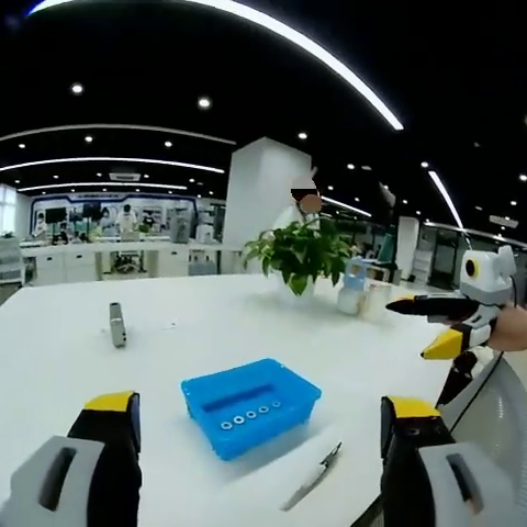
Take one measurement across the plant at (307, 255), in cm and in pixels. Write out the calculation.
Actual size ≈ 31.7 cm
Opposite edges: (263, 268), (347, 244)
Size in pixels = sqrt((347 - 263)^2 + (268 - 244)^2) = 87 px
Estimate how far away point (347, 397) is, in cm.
35.6
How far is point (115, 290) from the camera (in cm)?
78.7
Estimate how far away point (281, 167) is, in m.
3.099
